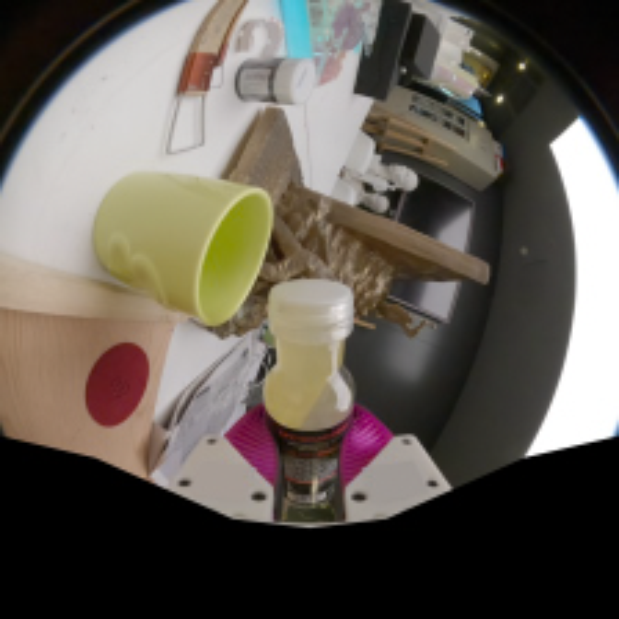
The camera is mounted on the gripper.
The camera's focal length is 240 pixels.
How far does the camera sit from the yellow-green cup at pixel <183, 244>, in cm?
~8.5 centimeters.
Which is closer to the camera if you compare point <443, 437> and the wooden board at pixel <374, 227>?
The wooden board at pixel <374, 227>.
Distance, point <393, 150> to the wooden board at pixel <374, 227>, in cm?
~251.2 centimeters.
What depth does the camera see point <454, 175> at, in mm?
~2137 millimeters.
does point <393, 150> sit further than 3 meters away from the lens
No.
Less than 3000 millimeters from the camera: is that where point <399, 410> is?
Yes.
